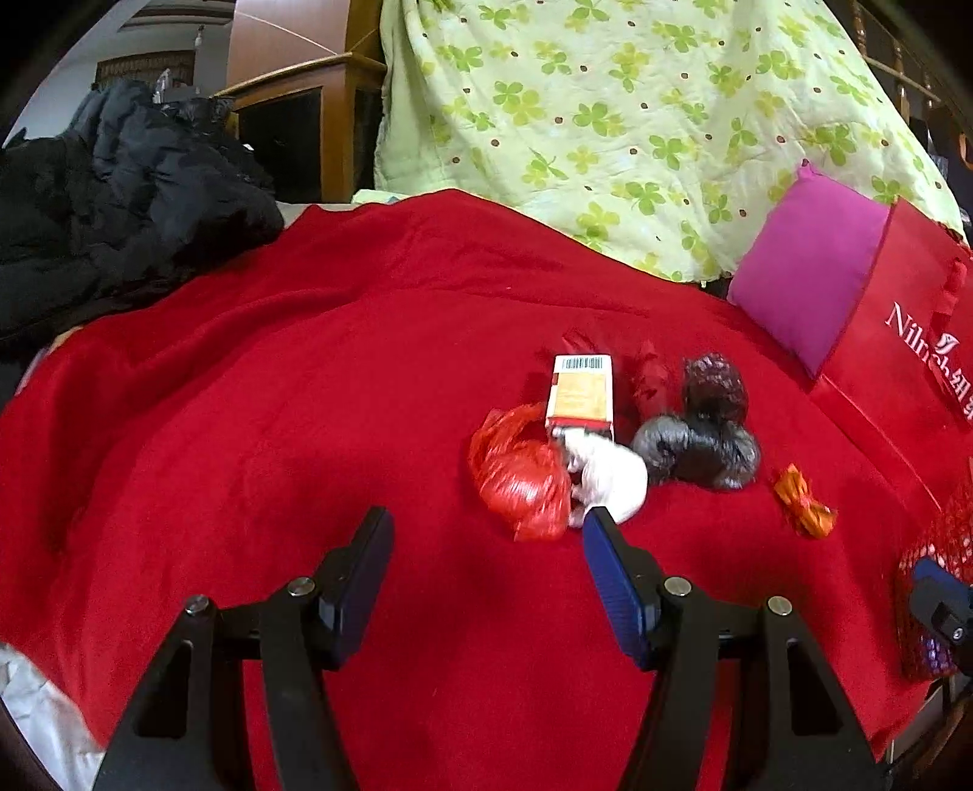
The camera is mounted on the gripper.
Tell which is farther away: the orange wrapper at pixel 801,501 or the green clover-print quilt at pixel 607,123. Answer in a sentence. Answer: Between the orange wrapper at pixel 801,501 and the green clover-print quilt at pixel 607,123, the more distant from the lens is the green clover-print quilt.
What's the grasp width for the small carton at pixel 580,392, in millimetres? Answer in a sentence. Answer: To grasp the small carton at pixel 580,392, the gripper must open about 47 millimetres.
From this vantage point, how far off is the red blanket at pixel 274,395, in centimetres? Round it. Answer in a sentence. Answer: The red blanket at pixel 274,395 has a depth from the camera of 30 centimetres.
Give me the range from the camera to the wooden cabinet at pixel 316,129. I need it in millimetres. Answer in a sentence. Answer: The estimated depth of the wooden cabinet at pixel 316,129 from the camera is 613 millimetres.
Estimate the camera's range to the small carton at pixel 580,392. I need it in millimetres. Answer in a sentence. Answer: The range from the camera to the small carton at pixel 580,392 is 267 millimetres.
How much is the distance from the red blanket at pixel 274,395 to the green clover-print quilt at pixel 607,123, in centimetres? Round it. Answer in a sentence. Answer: The distance from the red blanket at pixel 274,395 to the green clover-print quilt at pixel 607,123 is 93 centimetres.
